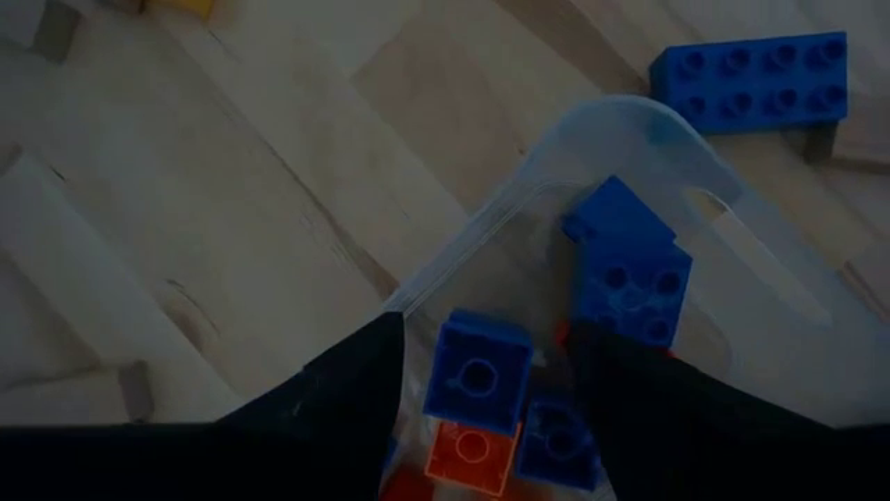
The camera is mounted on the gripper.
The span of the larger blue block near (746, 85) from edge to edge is 0.033 meters.
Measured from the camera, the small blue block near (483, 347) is 0.155 meters away.
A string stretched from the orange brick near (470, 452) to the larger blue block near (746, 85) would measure 0.176 meters.
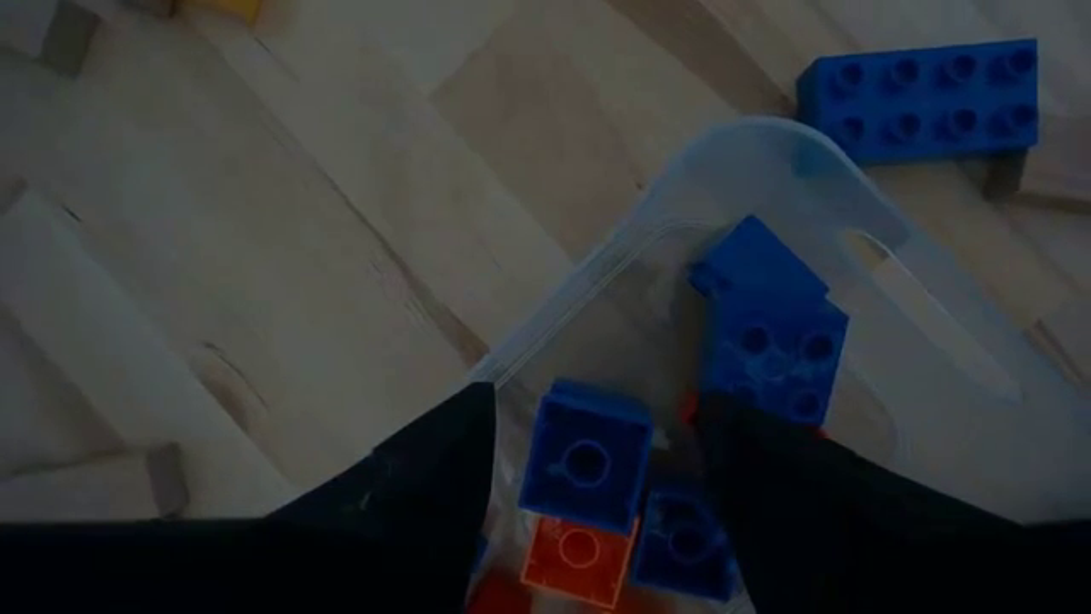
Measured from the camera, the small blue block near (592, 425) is 0.156 meters away.
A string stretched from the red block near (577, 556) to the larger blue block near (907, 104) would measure 0.175 meters.
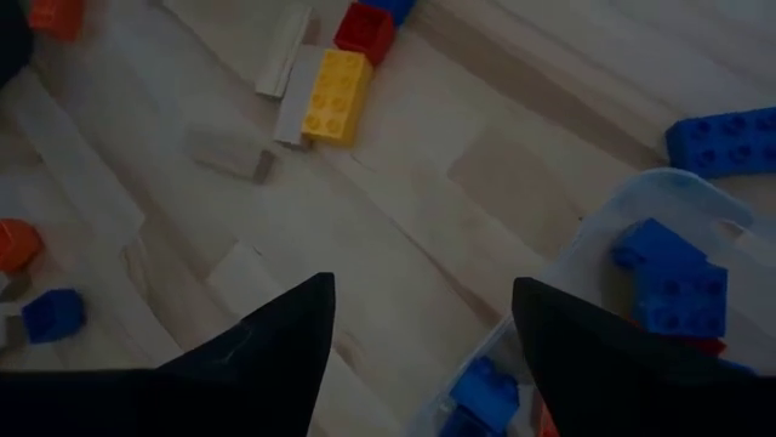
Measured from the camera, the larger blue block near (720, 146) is 0.212 meters away.
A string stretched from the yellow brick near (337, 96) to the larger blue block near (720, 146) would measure 0.230 meters.
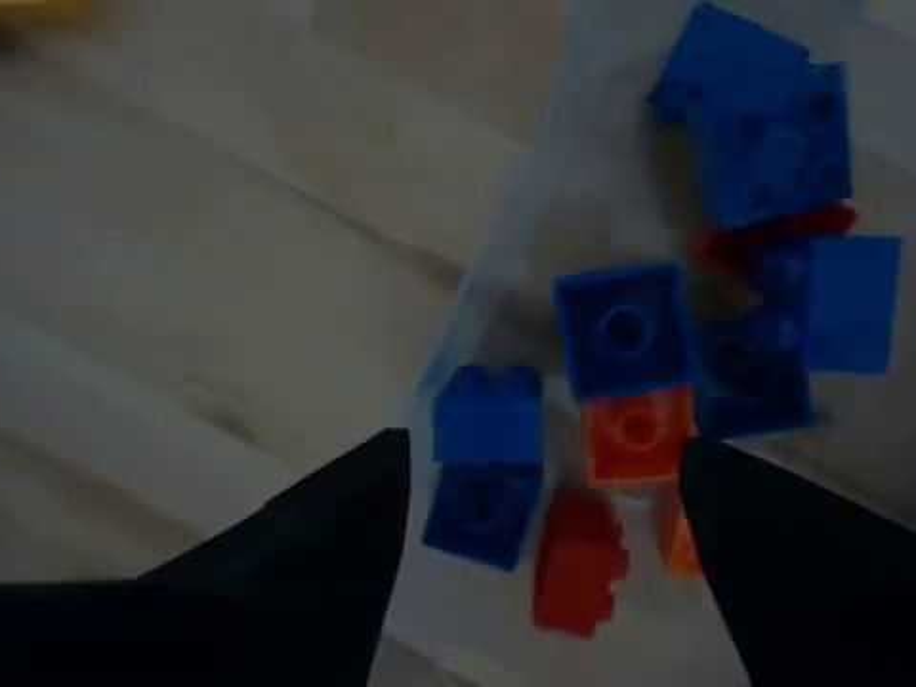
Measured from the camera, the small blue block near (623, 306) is 0.159 meters away.
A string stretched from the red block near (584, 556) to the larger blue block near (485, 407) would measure 0.053 meters.
